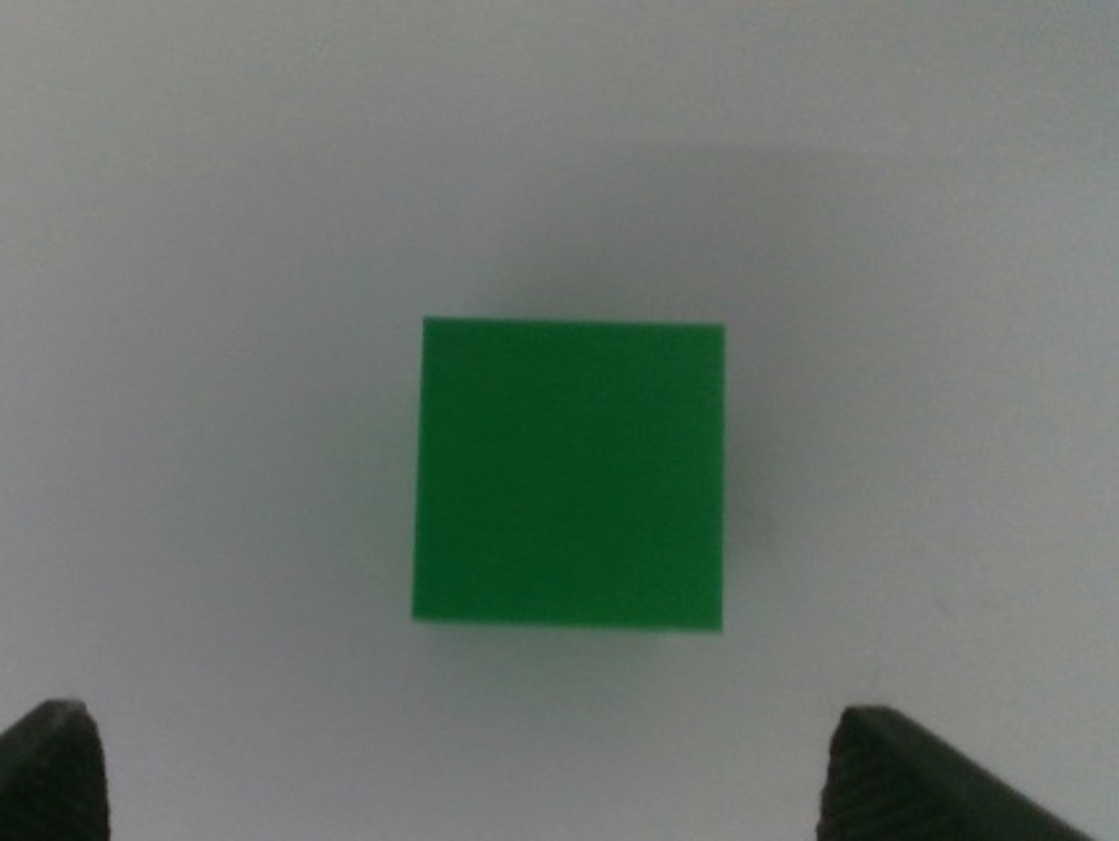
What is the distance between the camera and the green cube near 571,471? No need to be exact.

19 centimeters

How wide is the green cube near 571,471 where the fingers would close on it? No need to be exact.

5 centimeters

